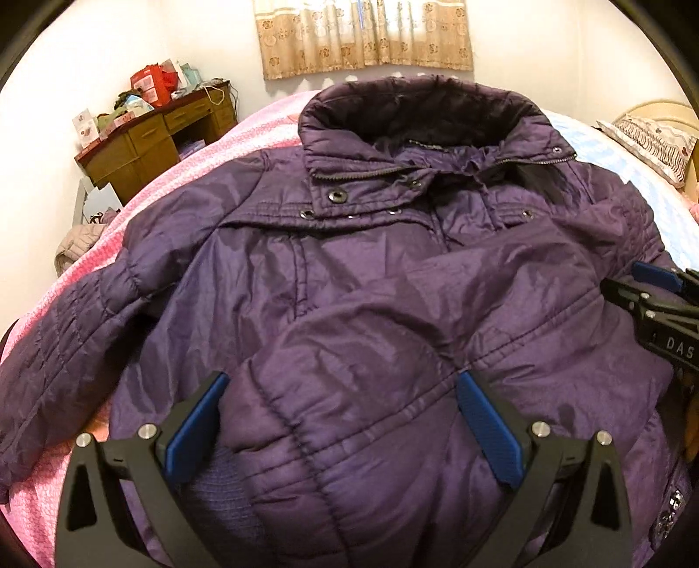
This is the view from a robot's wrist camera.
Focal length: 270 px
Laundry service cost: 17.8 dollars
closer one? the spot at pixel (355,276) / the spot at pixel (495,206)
the spot at pixel (355,276)
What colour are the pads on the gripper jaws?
Blue
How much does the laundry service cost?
17.8 dollars
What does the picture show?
A gripper's jaws are at a puffy garment with a high collar, laid out on a bed in a room with a wooden desk and a curtained window.
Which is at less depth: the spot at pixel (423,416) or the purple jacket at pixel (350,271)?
the spot at pixel (423,416)
